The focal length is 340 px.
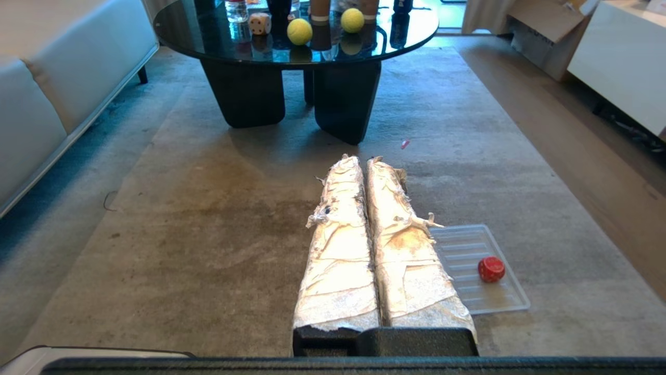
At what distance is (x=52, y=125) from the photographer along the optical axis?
0.964m

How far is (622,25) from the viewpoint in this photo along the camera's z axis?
1.311 m

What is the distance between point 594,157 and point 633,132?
0.977 ft

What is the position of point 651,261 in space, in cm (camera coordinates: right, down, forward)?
(88.9, 20.3, 92.6)

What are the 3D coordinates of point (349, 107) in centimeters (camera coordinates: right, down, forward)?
(5.3, -29.2, 119.0)

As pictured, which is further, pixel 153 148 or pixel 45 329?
pixel 153 148

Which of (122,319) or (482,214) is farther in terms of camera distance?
(482,214)

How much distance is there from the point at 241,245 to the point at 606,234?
42.77 inches

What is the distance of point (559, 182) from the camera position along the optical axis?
116.1cm

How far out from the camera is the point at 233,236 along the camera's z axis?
0.964 metres

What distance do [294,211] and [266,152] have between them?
32.9cm

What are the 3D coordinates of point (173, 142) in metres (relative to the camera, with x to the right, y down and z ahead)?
(-0.629, -0.182, 1.296)

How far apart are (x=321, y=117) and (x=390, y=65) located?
29.63 inches

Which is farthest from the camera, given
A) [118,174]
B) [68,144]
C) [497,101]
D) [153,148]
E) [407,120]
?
[497,101]

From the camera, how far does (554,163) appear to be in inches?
48.97

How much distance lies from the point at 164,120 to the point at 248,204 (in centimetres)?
67.1

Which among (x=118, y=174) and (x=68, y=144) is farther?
(x=118, y=174)

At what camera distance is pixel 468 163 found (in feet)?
4.034

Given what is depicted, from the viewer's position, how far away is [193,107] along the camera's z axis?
149.7 centimetres

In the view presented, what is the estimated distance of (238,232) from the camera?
38.46 inches

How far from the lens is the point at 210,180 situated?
113.6 centimetres

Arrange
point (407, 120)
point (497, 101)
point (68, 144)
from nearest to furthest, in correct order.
point (68, 144), point (407, 120), point (497, 101)

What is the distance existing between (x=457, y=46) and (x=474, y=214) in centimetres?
148.1
